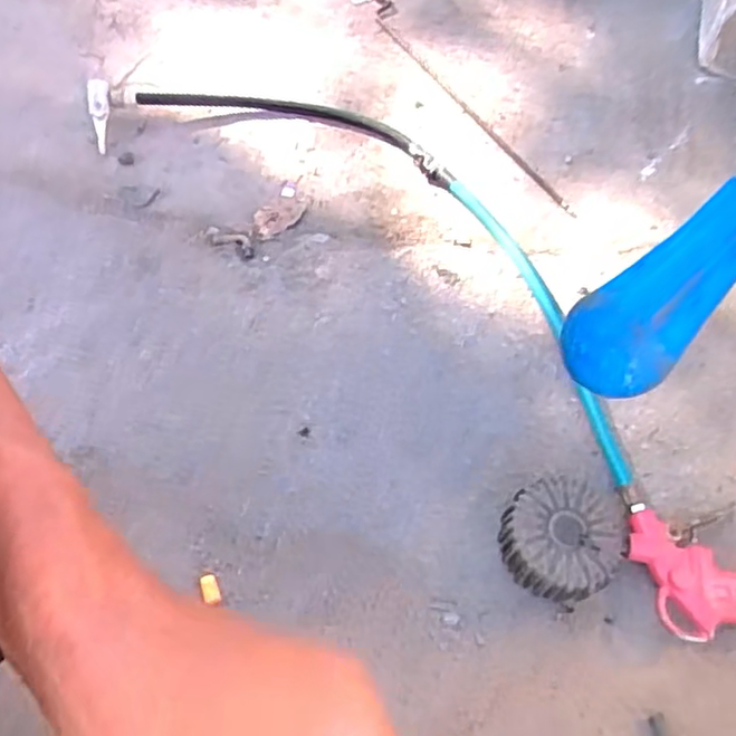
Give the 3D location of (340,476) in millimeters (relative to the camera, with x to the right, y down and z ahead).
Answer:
(-19, 72, 495)

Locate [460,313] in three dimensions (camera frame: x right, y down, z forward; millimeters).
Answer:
(69, -40, 548)

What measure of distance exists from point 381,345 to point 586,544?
19.9 centimetres

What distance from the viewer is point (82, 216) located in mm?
606

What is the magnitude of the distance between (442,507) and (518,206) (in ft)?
0.88

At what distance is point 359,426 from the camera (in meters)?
0.51

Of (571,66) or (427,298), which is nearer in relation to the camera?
(427,298)

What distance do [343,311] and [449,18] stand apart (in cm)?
35.6

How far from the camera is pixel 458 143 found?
0.64 m

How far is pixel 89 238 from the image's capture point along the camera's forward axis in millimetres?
593

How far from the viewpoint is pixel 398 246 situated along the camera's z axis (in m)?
0.59

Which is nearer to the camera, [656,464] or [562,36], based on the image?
[656,464]

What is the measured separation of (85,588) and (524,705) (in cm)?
30.7

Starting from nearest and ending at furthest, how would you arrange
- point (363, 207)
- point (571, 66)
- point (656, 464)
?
point (656, 464) < point (363, 207) < point (571, 66)

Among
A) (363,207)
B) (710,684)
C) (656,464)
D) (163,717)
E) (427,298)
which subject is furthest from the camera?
(363,207)

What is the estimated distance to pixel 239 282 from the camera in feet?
1.88

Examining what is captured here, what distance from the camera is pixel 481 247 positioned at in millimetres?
589

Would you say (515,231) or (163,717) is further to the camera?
(515,231)

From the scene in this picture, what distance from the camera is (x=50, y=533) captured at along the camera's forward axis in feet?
0.72

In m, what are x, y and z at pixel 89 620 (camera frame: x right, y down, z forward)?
(-0.080, 0.072, 0.211)

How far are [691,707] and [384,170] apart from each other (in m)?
0.45

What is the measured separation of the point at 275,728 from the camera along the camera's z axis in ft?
0.69

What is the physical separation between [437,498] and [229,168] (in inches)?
13.42
